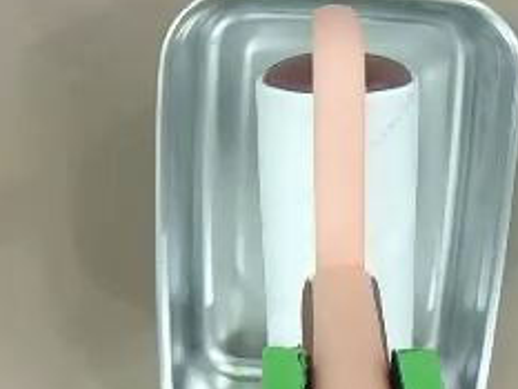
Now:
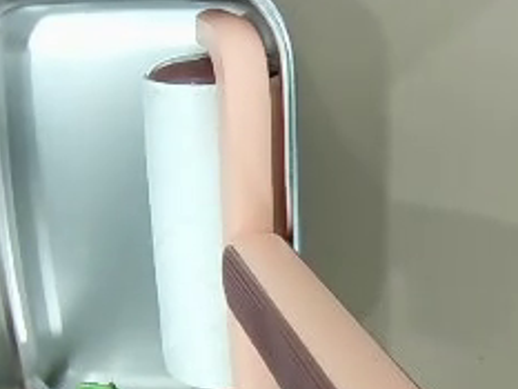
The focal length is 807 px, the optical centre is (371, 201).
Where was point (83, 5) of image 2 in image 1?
[307, 16]
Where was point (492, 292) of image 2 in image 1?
out of view
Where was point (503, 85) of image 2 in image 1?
out of view
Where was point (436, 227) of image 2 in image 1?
out of view
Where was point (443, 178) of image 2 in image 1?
out of view
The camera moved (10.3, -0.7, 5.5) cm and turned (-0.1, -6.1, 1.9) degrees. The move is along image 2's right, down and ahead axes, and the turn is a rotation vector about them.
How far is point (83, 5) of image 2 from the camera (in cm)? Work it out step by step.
In image 1: (307, 16)
Lens distortion: too large to triangulate
Estimated depth ~ 25.6 cm
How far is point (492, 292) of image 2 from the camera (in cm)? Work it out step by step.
In image 1: out of view, so can't triangulate
Estimated depth ~ 29.2 cm
